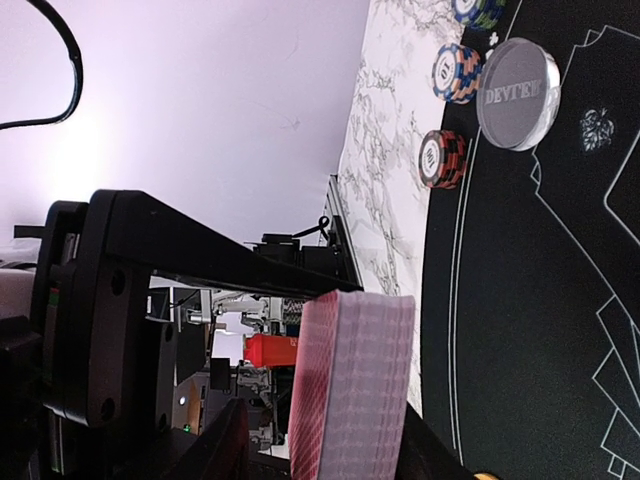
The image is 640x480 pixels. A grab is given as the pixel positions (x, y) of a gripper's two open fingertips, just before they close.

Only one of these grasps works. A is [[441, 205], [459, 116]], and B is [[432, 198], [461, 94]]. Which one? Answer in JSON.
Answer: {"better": "A", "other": "blocked"}

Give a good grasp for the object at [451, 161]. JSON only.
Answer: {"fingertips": [[442, 203], [453, 118]]}

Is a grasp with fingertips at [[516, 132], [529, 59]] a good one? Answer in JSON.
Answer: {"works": false, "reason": "too_narrow"}

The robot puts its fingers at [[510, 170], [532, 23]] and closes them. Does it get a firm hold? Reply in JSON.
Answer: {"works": true}

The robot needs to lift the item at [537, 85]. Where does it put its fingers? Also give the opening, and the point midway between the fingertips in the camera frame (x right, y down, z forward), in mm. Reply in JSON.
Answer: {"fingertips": [[499, 165], [533, 23]], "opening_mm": 82, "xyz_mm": [108, -74, 148]}

